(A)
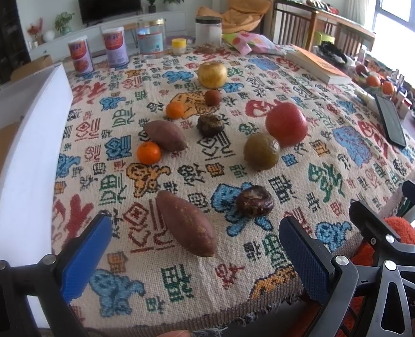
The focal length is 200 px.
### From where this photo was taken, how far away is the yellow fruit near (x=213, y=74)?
0.380 meters.

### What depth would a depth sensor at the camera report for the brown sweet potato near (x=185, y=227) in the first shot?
0.182 meters.

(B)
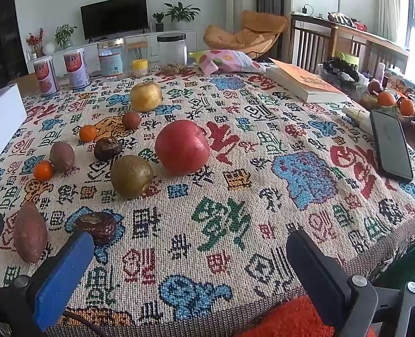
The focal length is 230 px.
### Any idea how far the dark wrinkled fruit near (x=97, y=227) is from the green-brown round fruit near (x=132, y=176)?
0.066 meters.

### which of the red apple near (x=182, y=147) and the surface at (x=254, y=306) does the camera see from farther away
The red apple near (x=182, y=147).

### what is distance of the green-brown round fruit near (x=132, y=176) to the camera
0.233 meters.

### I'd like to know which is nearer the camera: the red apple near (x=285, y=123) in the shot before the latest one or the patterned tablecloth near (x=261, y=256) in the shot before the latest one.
The patterned tablecloth.

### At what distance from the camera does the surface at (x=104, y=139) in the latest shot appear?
0.310 meters.

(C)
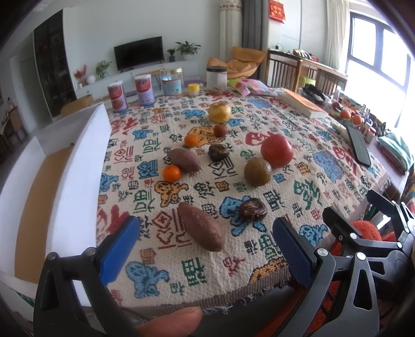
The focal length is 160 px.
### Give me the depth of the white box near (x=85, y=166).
0.235 meters.

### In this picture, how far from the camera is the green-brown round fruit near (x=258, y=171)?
0.252 meters.

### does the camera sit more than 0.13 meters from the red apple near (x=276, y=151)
Yes.

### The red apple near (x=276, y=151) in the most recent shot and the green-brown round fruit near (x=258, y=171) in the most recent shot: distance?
0.063 meters.

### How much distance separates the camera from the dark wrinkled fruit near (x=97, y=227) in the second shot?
0.195 meters.

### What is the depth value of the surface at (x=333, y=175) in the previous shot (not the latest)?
0.287 meters.

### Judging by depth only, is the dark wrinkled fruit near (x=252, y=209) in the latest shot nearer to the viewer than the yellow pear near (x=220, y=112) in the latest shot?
Yes.

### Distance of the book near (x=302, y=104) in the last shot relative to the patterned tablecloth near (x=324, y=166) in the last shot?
0.327 meters.

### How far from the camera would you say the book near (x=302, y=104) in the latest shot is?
0.501 meters.

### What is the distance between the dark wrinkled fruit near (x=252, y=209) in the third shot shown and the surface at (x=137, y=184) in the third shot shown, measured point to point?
0.210 meters.

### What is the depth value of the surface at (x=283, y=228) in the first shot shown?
0.107 meters.

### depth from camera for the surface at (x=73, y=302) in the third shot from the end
0.146 meters.

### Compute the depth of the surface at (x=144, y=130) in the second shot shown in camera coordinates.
0.377 meters.

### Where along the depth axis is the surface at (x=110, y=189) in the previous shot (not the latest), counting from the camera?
0.266 meters.

